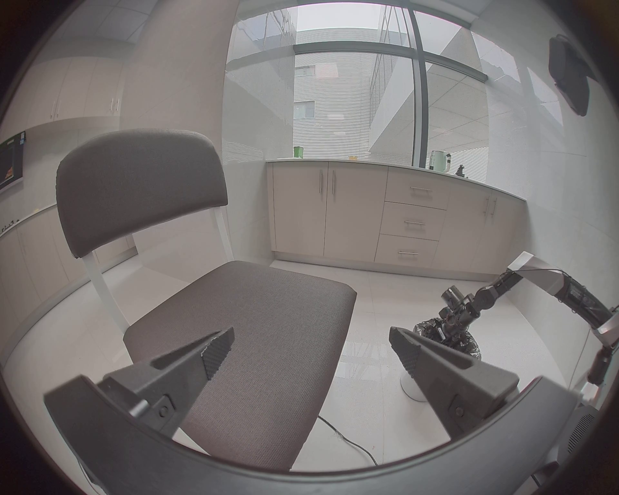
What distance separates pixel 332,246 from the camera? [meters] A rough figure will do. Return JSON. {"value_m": 1.20}
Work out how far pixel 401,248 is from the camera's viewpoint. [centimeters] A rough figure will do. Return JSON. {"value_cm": 108}
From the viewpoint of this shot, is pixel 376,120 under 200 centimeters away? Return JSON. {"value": true}
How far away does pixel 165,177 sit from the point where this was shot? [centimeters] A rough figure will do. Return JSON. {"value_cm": 26}
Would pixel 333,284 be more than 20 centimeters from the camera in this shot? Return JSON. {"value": true}
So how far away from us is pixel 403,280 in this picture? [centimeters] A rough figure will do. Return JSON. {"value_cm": 115}
